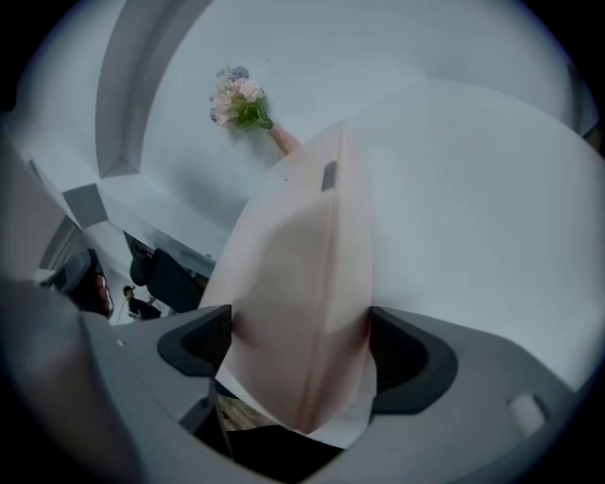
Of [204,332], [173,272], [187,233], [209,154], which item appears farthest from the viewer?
[187,233]

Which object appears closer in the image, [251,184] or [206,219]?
[251,184]

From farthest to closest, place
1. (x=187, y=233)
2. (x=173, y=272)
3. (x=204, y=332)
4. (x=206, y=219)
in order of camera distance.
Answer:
(x=206, y=219) > (x=187, y=233) > (x=173, y=272) > (x=204, y=332)

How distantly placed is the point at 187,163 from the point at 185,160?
0.01m

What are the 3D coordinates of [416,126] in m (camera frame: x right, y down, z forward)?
(0.193, -0.193, 0.162)

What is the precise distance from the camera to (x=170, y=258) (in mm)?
531

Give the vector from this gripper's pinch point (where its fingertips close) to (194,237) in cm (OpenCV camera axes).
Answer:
(-57.6, -6.5, 55.6)

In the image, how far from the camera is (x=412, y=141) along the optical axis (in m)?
0.16

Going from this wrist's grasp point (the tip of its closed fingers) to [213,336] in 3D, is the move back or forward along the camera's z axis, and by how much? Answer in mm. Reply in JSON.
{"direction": "back", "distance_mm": 49}

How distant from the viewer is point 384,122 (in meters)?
0.22

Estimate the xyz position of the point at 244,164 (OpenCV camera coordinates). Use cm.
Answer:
(-22.6, -29.7, 49.6)

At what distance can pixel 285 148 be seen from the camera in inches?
14.99

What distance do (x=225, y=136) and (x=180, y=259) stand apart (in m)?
0.75

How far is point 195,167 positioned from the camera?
491 millimetres

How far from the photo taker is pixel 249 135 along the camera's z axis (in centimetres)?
40.7

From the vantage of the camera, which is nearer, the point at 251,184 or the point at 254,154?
the point at 254,154

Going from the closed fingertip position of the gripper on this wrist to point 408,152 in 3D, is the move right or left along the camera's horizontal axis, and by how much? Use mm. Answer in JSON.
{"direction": "right", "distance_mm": 157}

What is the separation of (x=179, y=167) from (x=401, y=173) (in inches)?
31.14

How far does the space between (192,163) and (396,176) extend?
71.0cm

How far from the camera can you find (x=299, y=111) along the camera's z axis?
0.34 m

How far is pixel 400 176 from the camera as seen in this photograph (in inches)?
5.83

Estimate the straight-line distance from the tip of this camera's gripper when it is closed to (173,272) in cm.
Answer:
75.1

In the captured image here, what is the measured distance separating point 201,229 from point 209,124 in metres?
0.55

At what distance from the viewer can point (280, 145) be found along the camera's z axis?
1.234 ft

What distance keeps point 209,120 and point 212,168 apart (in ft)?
0.65

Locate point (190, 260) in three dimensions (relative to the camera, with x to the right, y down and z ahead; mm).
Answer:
(-706, 129, 761)

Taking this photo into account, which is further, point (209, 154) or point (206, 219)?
point (206, 219)
